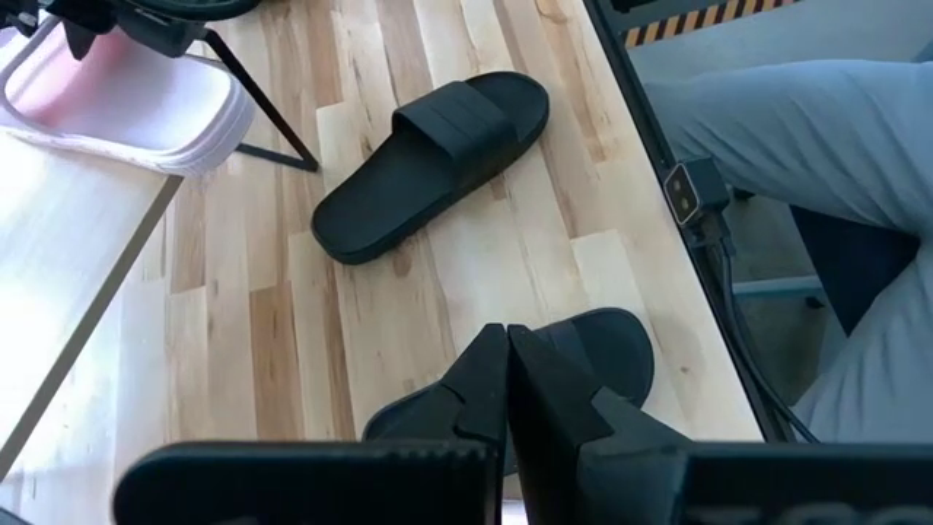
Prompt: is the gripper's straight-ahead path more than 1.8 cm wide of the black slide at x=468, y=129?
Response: Yes.

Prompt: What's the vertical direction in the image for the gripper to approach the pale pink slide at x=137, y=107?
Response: Up.

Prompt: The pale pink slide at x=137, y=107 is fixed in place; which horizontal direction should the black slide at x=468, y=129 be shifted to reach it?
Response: Left.

